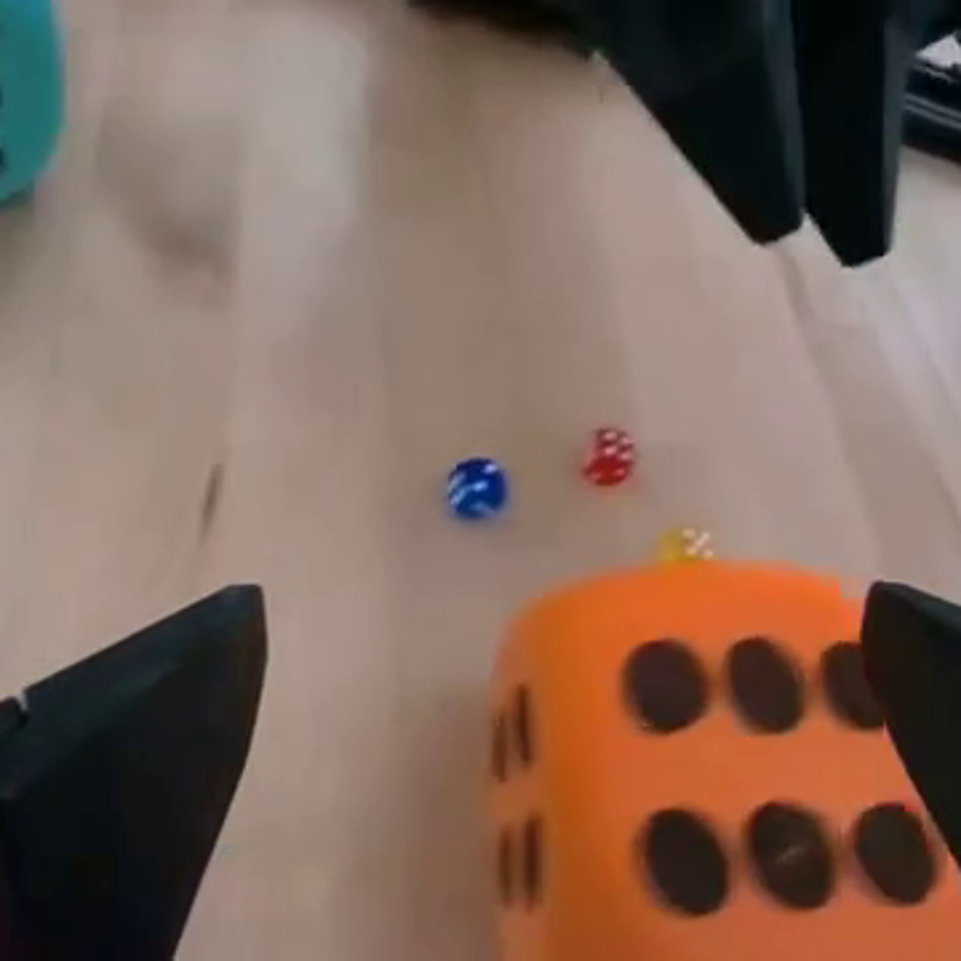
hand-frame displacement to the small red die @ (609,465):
right: 1.0 inches, down: 1.6 inches and forward: 6.7 inches
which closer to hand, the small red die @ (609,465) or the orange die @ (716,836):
the orange die
